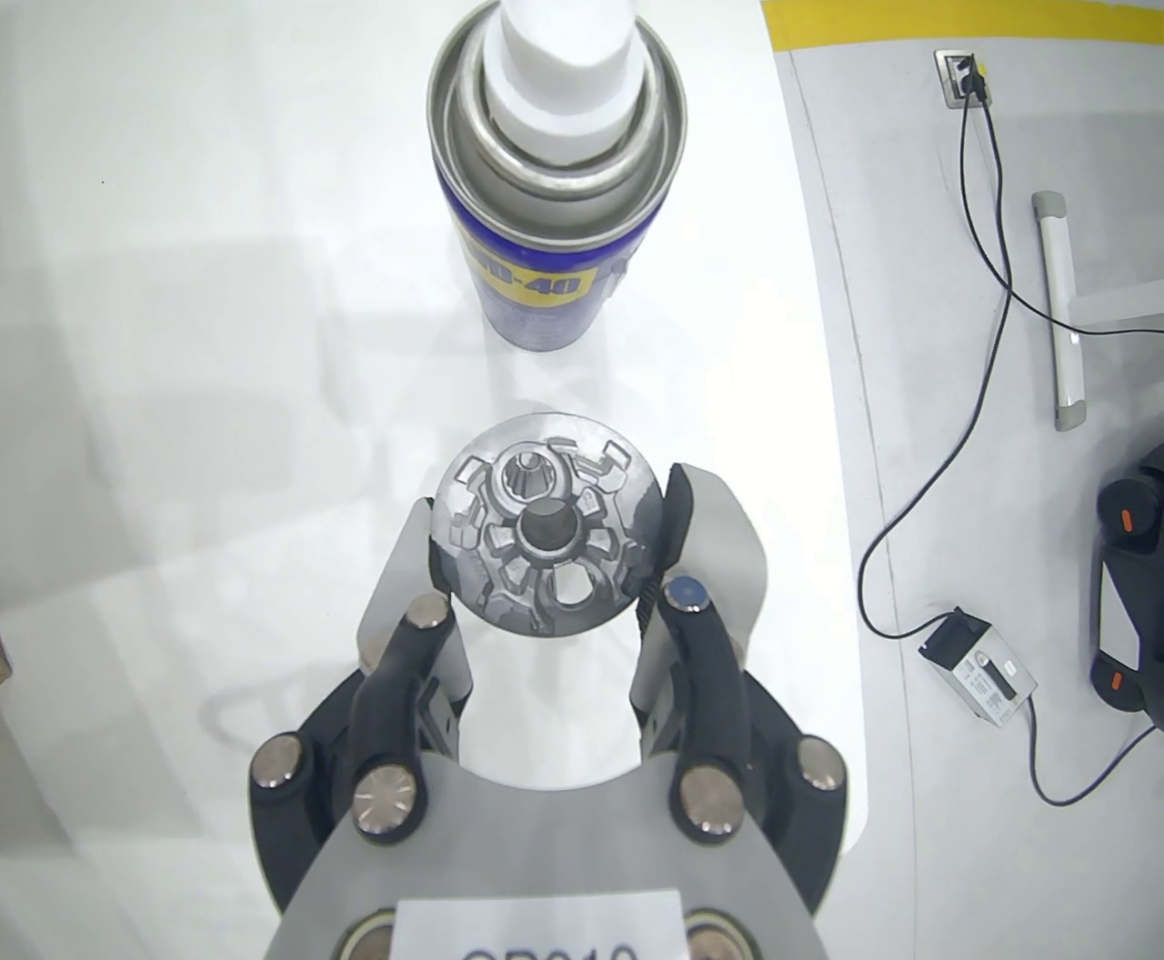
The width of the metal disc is 2.2 inches.
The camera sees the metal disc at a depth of 4.1 inches.
